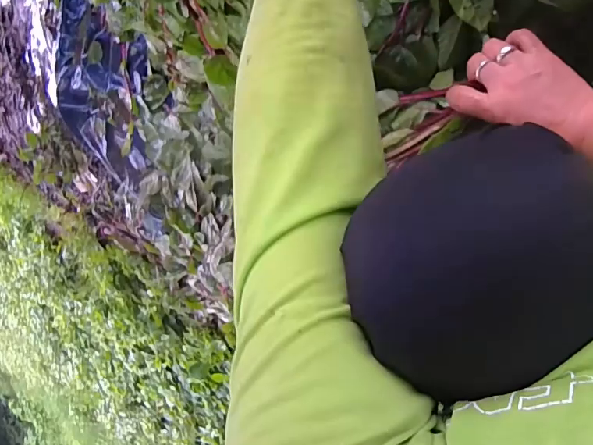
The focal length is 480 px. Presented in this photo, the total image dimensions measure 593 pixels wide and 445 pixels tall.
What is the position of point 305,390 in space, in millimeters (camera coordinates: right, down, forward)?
(1, 80, 219)

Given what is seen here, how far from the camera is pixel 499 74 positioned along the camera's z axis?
36.9 centimetres

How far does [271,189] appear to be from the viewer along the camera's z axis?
0.282m

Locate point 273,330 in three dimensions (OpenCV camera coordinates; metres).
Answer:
(-0.013, 0.055, 0.240)

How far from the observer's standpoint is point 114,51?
1117 millimetres

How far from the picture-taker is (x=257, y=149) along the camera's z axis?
0.973 feet

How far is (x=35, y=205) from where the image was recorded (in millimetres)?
3591

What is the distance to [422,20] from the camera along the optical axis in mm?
494

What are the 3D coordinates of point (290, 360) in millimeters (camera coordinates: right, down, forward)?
(-5, 67, 228)

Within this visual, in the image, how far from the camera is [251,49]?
1.040 ft

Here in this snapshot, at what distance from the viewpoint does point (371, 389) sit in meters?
0.220

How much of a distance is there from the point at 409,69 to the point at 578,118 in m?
0.244

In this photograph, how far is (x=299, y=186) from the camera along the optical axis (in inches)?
11.02
